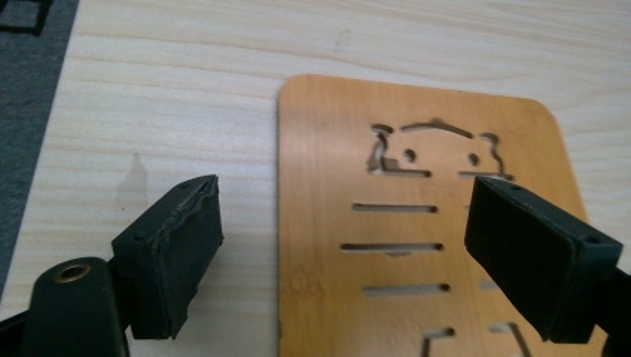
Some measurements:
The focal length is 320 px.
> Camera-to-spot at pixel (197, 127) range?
roughly 4.8in
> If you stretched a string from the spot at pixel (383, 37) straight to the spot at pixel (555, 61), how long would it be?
roughly 4.2in
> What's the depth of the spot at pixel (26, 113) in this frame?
roughly 24.6in
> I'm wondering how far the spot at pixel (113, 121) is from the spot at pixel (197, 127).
roughly 1.1in
